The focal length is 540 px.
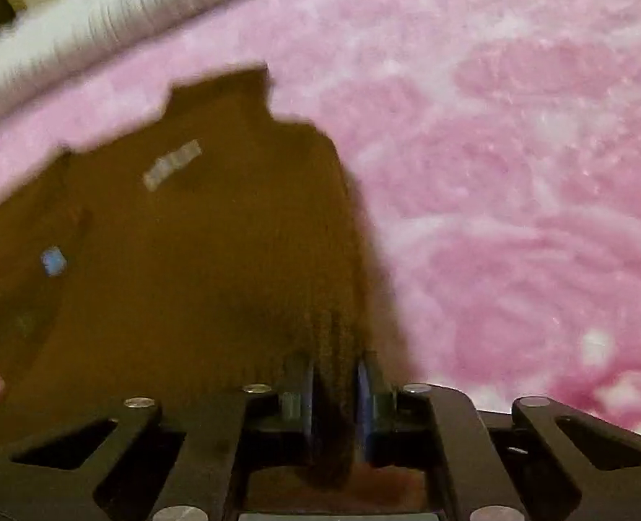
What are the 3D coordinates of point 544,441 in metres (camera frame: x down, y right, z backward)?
(0.028, 0.034, -0.074)

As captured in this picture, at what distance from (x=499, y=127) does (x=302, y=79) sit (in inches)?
8.79

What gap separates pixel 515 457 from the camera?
0.081 meters

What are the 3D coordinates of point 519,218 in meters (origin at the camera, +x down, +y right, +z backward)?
(-0.021, 0.103, -0.263)

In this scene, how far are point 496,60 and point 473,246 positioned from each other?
7.89 inches

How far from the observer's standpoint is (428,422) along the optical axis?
90mm

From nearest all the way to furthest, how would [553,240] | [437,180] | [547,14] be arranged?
[553,240] → [437,180] → [547,14]

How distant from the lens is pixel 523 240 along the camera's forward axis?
25.2 cm

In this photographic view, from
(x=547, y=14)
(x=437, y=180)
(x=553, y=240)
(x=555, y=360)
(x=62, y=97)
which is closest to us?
(x=555, y=360)

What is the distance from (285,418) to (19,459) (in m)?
0.047

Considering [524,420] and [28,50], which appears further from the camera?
[28,50]

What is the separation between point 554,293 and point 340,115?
0.246m

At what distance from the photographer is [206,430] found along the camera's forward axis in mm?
82

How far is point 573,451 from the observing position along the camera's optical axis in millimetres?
69

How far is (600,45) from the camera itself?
340 millimetres

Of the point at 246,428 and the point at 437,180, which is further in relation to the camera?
the point at 437,180

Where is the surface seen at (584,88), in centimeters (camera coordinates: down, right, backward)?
(-11.4, 17.6, -31.4)

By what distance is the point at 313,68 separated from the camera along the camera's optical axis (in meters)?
0.492

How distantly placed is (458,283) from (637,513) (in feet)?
0.662

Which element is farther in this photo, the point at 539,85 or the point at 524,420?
the point at 539,85

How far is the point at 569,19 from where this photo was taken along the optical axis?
1.261 feet

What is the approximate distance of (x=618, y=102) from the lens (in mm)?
290

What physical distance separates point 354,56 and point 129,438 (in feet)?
1.503
